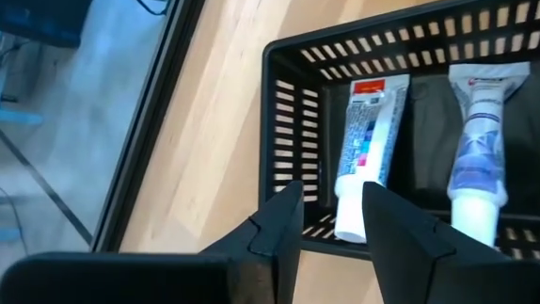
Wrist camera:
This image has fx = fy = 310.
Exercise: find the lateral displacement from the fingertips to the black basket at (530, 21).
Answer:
Right 8.7 centimeters
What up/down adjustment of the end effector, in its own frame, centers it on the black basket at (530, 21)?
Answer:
Up 6.0 centimeters
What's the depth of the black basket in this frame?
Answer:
13.0 centimeters
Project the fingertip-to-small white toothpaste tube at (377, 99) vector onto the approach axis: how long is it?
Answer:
8.3 centimeters
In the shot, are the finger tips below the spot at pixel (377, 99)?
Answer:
Yes
